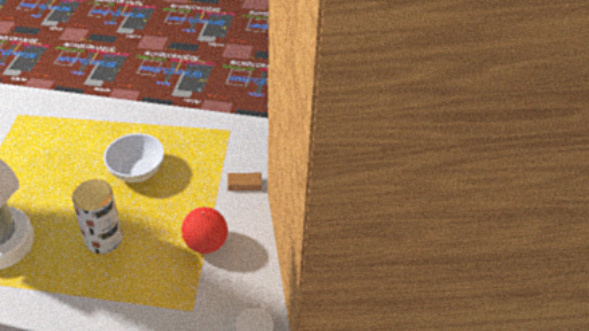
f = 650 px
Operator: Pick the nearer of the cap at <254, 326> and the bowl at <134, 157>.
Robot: The cap
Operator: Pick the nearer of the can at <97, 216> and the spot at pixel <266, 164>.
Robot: The can at <97, 216>
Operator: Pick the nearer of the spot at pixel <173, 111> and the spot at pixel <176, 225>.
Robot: The spot at pixel <176, 225>
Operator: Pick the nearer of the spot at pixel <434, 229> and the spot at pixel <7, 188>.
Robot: The spot at pixel <434, 229>
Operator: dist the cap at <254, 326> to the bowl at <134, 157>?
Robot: 424 mm
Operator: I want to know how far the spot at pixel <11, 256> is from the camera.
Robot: 1017 mm
